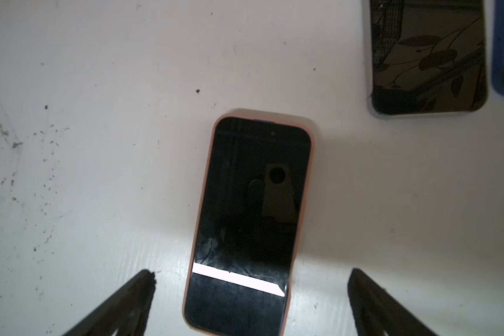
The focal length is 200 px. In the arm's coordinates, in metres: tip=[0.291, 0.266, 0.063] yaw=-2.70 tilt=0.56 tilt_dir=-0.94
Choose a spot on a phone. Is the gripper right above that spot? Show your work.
Phone: pixel (251, 211)
Spot straight below the gripper: (255, 251)
Gap right in the image: about -0.003 m
Gap up in the image: about 0.026 m
Image right, in the arm's axes = (cos(yaw), sin(yaw)) = (cos(-2.70), sin(-2.70)) = (-0.904, -0.427)
Image up, in the arm's axes = (-sin(yaw), cos(yaw)) = (0.427, -0.904)
Move = gap right * image right + gap up * image up = -0.003 * (-0.904, -0.427) + 0.026 * (0.427, -0.904) = (0.014, -0.022) m
Target = tip + move = (0.291, 0.266) + (0.014, -0.022) = (0.305, 0.244) m
Length of the move = sqrt(0.014^2 + (-0.022)^2) = 0.026 m
Lined up (within 0.02 m)? 0.026 >= 0.02, so no
